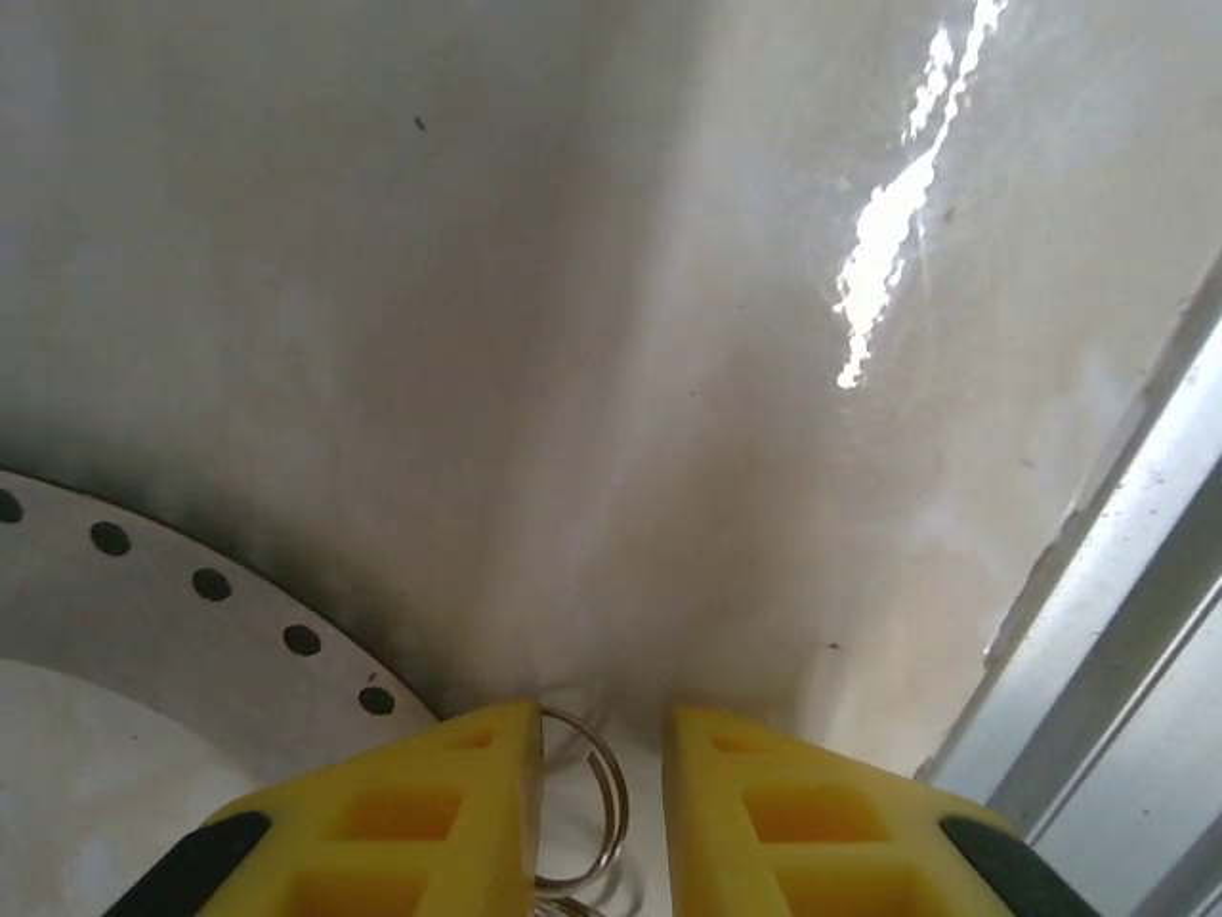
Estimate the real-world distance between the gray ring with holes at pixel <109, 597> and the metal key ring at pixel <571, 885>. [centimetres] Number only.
7.2
